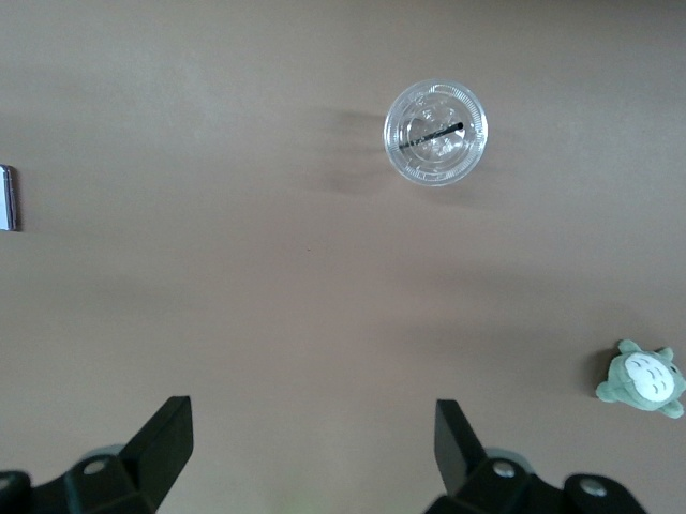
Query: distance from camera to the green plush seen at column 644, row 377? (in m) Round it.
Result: 0.54 m
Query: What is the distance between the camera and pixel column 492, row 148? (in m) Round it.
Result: 0.53 m
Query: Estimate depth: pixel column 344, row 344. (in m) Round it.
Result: 0.59 m
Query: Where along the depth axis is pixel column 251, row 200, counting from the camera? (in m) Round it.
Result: 0.55 m
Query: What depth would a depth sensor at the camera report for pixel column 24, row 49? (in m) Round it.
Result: 0.52 m
